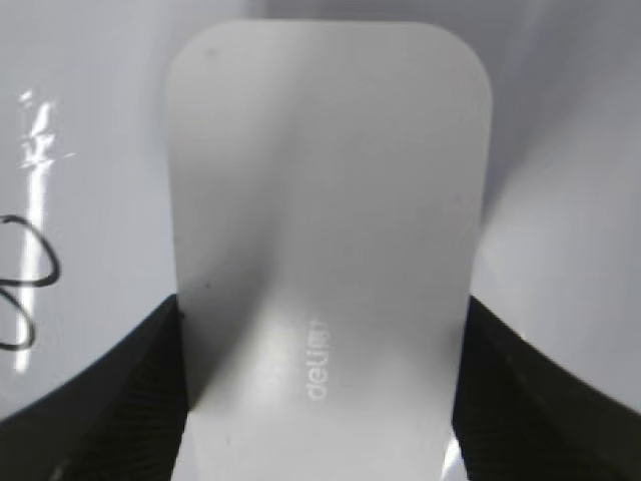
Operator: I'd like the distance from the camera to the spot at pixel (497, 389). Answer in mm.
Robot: About 85 millimeters.
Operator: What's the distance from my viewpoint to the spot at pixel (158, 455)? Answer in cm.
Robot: About 9.2 centimeters.
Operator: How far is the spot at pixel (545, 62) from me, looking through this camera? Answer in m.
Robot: About 0.138 meters.
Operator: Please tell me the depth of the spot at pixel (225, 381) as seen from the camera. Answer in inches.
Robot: About 4.5 inches.
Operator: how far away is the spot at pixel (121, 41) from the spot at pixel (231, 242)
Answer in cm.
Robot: About 8.6 centimeters.
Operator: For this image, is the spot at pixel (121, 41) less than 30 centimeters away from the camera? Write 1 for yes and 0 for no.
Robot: 1
